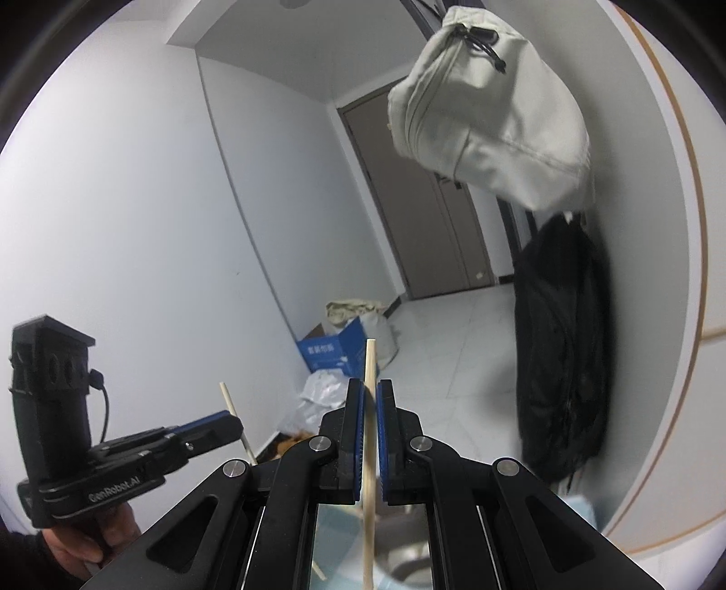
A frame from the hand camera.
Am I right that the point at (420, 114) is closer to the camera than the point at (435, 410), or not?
Yes
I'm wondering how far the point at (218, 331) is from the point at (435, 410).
102.3 cm
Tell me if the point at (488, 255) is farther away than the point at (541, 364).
Yes
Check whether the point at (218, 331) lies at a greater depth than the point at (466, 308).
No
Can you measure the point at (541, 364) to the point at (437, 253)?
221.8 cm
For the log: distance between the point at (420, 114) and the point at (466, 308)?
199.5 cm
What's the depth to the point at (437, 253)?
241.3 cm
